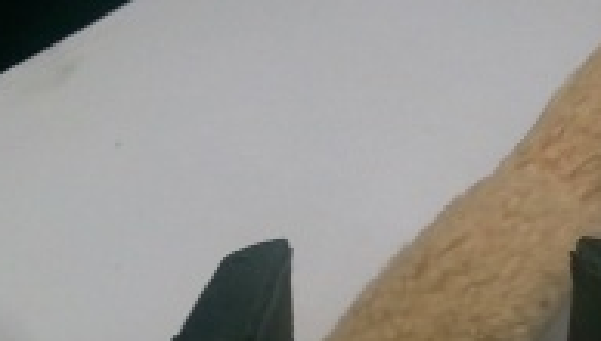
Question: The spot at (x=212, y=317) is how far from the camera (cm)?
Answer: It's about 8.0 cm away.

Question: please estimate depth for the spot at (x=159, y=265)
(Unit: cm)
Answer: Around 32.2 cm.

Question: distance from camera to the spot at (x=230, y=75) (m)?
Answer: 0.428 m, roughly.

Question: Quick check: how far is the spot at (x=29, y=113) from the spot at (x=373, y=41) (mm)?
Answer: I get 220 mm.

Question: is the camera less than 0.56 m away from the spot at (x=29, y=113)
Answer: Yes.

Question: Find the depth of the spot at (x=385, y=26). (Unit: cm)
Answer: About 43.0 cm.

